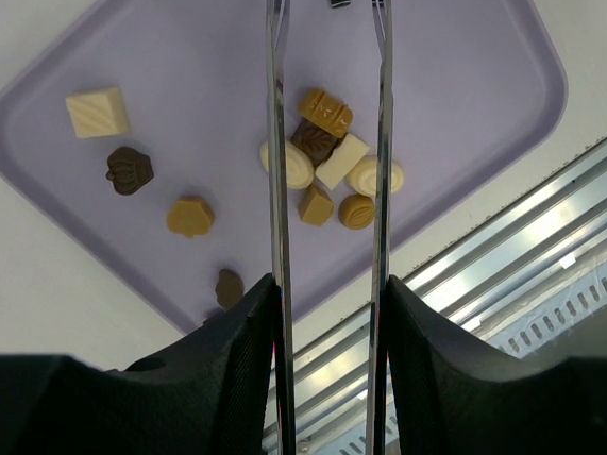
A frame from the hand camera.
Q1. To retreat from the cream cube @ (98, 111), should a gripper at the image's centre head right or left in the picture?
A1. right

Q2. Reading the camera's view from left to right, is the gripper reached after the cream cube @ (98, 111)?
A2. yes

